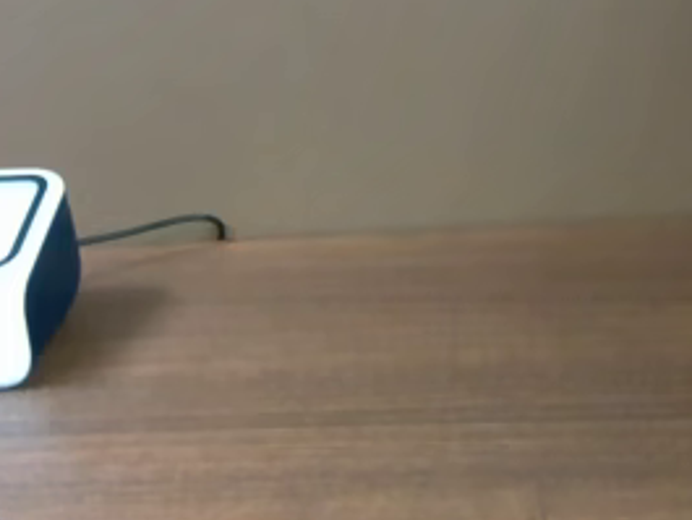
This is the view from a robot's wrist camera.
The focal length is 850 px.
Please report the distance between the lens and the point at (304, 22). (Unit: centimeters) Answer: about 57.5 centimeters
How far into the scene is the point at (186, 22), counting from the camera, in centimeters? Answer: about 57.9 centimeters
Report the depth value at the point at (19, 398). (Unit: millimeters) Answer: about 475 millimeters
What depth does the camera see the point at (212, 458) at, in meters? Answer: about 0.411 meters
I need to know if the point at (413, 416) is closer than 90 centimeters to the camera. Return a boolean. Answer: true
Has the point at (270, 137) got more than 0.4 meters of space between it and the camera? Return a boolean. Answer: true
